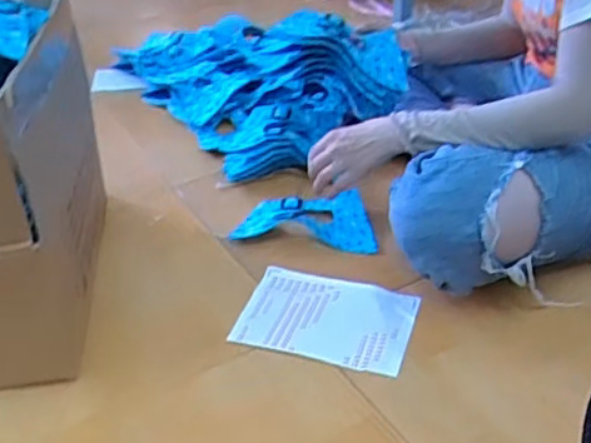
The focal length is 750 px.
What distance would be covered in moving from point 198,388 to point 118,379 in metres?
0.091

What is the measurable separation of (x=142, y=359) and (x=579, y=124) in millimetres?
594

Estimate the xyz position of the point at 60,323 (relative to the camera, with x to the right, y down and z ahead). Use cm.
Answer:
(-26.3, 11.4, 84.9)

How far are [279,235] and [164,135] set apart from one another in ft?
1.341

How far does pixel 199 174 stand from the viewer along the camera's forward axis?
121.3cm

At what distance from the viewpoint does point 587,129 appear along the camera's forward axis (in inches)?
36.54

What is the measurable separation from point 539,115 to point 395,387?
1.191ft

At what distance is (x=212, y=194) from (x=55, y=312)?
40.0 cm

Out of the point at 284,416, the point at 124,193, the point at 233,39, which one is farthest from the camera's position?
the point at 233,39

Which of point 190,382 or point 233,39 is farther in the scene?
point 233,39

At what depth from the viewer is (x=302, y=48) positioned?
1.112 m

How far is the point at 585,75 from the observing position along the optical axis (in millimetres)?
889

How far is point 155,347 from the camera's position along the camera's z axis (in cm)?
88.0

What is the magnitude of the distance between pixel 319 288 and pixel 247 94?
52.0cm

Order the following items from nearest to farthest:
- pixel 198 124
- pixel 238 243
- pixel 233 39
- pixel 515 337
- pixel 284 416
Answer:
pixel 284 416, pixel 515 337, pixel 238 243, pixel 198 124, pixel 233 39

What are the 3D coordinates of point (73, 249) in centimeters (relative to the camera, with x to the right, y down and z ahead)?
(-25.6, 3.2, 87.0)

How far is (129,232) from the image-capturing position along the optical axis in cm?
122.3

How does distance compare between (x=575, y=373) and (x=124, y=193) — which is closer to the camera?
(x=575, y=373)

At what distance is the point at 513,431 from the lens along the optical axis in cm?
78.0

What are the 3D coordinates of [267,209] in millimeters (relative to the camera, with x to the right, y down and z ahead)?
(-42, -18, 1119)

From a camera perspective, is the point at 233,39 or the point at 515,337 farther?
the point at 233,39

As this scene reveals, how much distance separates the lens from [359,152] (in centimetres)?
97.2

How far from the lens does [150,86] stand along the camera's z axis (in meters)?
1.466
